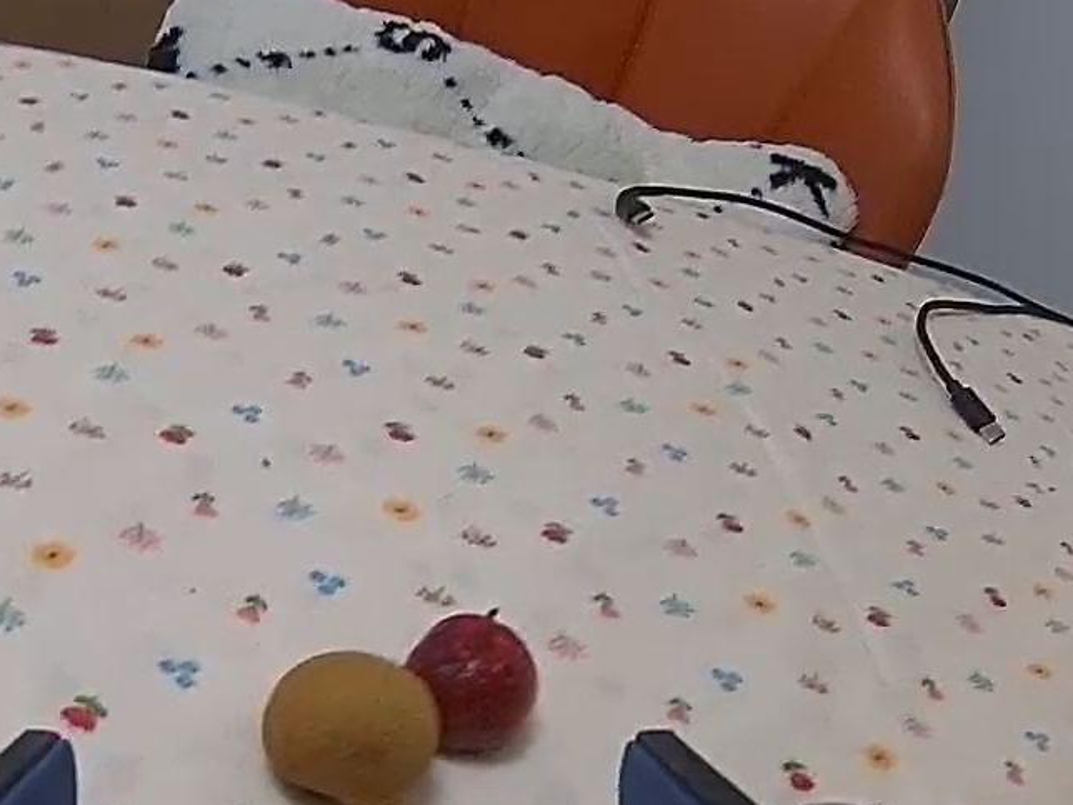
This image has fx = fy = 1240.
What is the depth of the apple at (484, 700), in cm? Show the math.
Real size ~ 2.5 cm
Edge pixels: (451, 617), (504, 748)
Size in the image = sqrt((504 - 451)**2 + (748 - 617)**2) = 141 px
Depth = focal length * real size / size in the image = 1240 * 2.5 / 141 = 22.0 cm
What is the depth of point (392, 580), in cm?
25.3
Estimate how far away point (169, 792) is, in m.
0.193
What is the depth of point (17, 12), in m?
1.488
